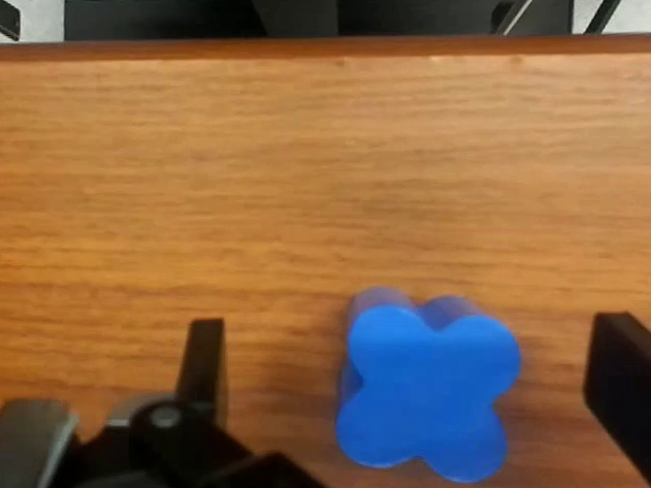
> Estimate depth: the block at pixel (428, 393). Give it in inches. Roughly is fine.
7 inches.
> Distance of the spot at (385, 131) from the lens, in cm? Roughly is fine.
21 centimetres.
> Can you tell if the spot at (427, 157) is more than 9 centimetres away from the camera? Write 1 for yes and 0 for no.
1
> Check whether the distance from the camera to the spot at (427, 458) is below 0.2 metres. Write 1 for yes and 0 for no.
1
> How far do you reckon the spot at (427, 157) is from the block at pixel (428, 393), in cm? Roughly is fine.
7 centimetres.
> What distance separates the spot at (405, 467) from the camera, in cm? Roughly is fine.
21 centimetres.
